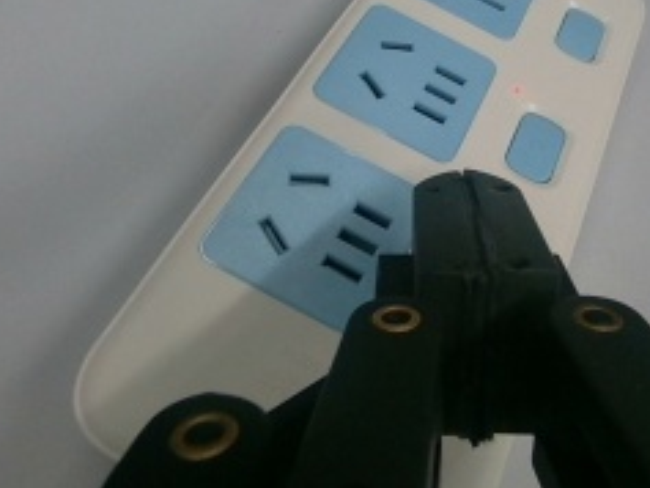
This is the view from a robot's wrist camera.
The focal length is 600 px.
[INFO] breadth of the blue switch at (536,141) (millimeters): 12
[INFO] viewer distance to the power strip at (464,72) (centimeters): 14.2
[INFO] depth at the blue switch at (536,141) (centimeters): 13.8
